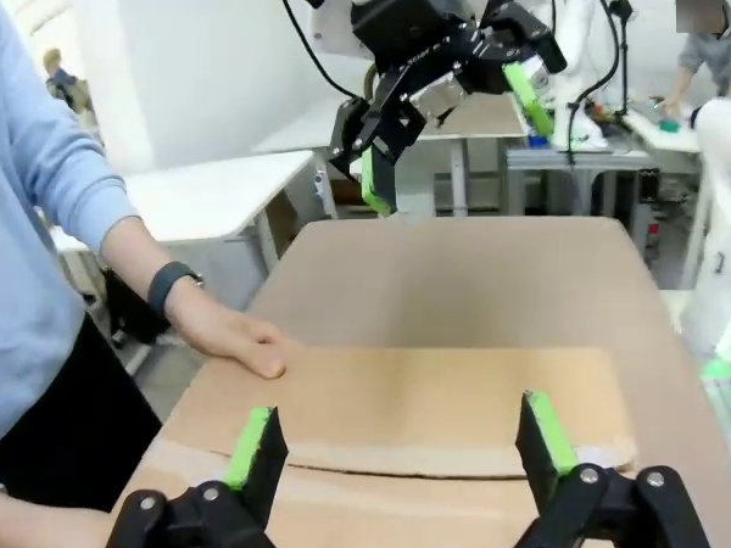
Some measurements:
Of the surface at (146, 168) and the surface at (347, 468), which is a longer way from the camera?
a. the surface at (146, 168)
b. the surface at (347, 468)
a

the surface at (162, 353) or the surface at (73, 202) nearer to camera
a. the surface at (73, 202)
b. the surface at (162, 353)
a

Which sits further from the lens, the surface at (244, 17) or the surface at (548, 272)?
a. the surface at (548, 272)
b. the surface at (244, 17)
b

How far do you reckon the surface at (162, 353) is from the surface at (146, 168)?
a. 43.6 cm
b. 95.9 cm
b

